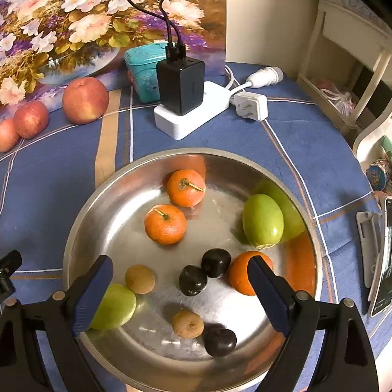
[request] So how far away from us is pixel <217, 64> in this picture?
A. 50.3 cm B. 30.0 cm
[reply] B.
[request] Range to the loose plug at pixel <251, 106>?
A. 35.9 cm B. 56.3 cm C. 14.7 cm D. 23.0 cm
[reply] D.
[request] How far do you reckon the loose plug at pixel <251, 106> is from the orange at pixel <236, 276>?
A. 21.6 cm B. 41.9 cm
[reply] A.
